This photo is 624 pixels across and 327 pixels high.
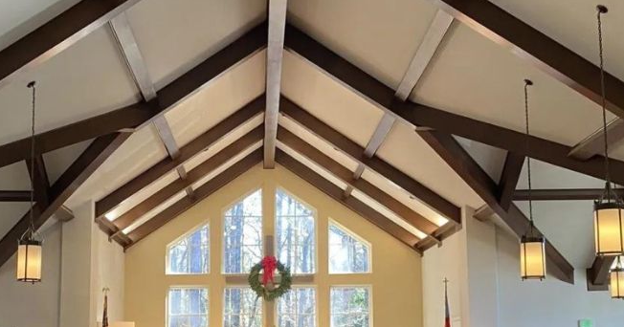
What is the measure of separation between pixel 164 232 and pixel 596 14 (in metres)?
12.7

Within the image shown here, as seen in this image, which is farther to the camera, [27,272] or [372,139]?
[372,139]

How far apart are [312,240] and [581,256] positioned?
6.17 m

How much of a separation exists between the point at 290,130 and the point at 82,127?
5.65 metres

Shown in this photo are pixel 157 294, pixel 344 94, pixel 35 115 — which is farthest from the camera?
pixel 157 294

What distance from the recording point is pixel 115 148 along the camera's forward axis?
11.8 m

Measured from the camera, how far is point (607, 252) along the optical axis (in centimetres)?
618

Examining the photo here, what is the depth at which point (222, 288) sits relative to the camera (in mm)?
18279

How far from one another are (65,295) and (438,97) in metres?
7.17

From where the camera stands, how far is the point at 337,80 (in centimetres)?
1120

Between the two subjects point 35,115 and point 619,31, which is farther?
point 35,115

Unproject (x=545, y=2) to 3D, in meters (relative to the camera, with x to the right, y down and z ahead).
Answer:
(1.97, -1.37, 7.52)

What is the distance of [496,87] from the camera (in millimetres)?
9541

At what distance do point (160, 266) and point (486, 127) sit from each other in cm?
979

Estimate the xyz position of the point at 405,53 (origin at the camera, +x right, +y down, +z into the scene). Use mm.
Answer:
(1056, -1256, 9963)

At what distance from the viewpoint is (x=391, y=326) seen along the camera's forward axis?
1815cm

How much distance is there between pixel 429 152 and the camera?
41.4 feet

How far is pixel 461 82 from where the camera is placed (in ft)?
32.6

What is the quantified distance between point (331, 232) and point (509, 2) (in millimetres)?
11245

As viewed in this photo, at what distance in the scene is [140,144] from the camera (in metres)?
12.7

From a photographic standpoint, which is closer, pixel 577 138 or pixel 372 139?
pixel 577 138

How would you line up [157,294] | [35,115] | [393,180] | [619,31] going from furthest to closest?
[157,294] → [393,180] → [35,115] → [619,31]

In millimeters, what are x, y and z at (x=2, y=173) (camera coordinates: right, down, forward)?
(-4404, 139, 12010)
